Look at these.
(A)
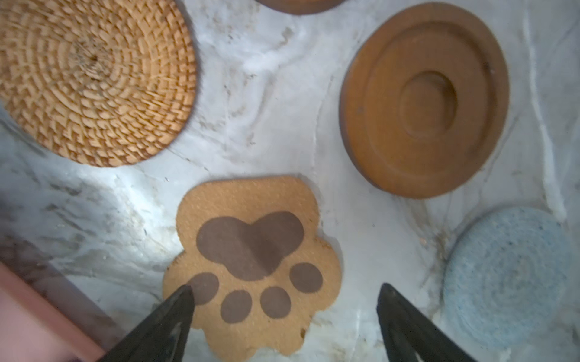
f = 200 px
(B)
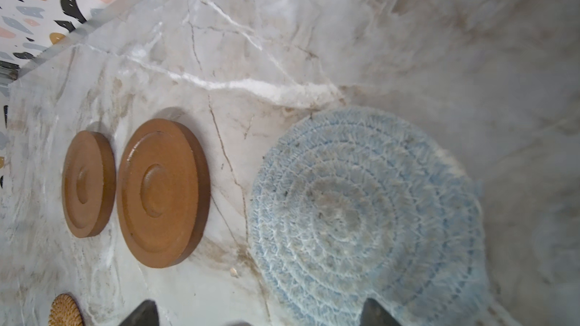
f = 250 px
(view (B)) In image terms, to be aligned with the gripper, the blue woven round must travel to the left.
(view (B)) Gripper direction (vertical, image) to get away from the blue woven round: down.
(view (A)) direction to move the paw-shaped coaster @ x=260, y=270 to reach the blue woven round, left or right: right
